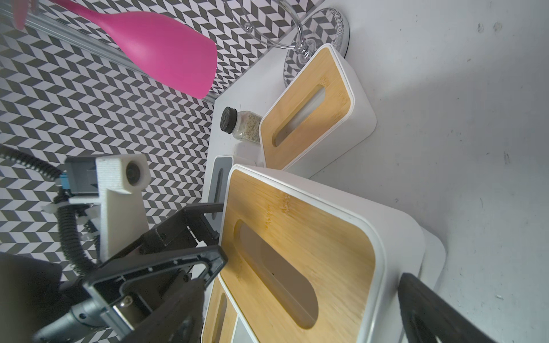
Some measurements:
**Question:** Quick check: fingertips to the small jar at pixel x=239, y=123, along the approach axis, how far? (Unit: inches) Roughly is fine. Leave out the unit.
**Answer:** 11

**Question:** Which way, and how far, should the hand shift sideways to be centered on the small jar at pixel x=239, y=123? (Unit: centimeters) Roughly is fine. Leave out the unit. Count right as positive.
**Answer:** -9

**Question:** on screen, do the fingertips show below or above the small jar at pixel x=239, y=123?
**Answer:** below

